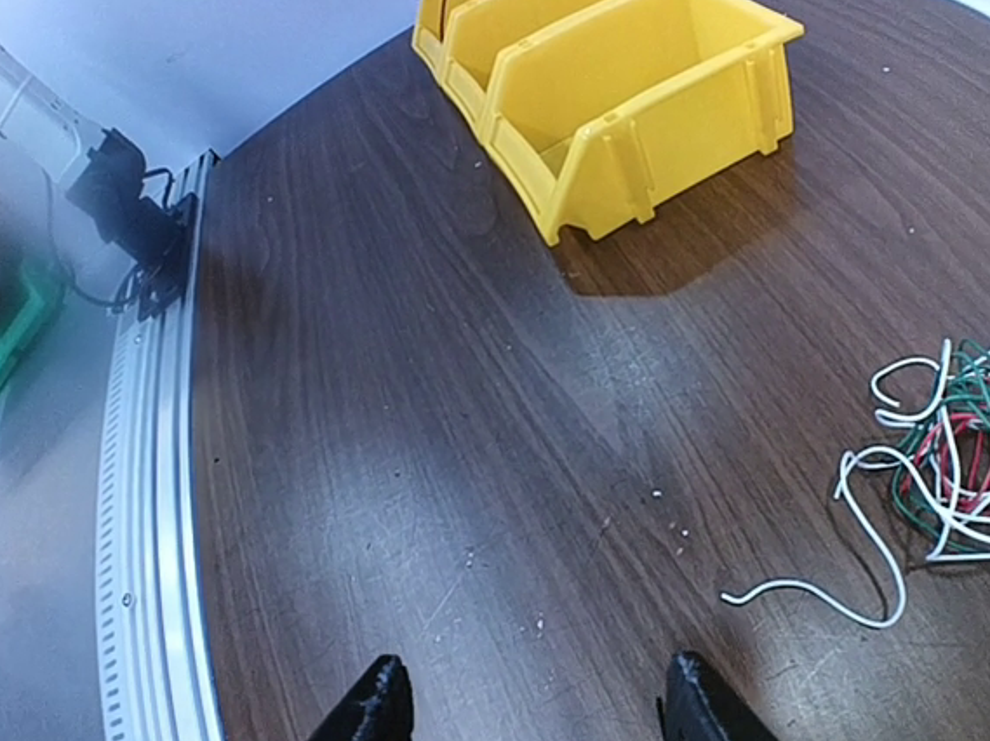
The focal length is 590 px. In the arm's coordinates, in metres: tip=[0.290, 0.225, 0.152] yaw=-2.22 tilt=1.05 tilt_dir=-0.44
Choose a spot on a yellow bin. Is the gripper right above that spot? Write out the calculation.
Yellow bin: pixel (615, 79)
Spot straight below the gripper: (663, 701)
Offset right in the image ≈ 0.027 m (measured in the arm's xy plane; from this camera angle, the point appears left of the landing spot)
Offset up in the image ≈ 0.360 m
Image right, in the arm's axes = (cos(yaw), sin(yaw)) = (cos(-2.22), sin(-2.22)) = (-0.605, -0.797)
Image up, in the arm's axes = (-sin(yaw), cos(yaw)) = (0.797, -0.605)
Move = offset right × image right + offset up × image up = 0.027 × (-0.605, -0.797) + 0.360 × (0.797, -0.605) = (0.271, -0.239) m
Target = tip + move = (0.290, 0.225) + (0.271, -0.239) = (0.561, -0.014) m
Distance to move = √(0.271² + (-0.239)²) = 0.361 m
Lined up (within 0.02 m)? 0.361 ≥ 0.02, so no
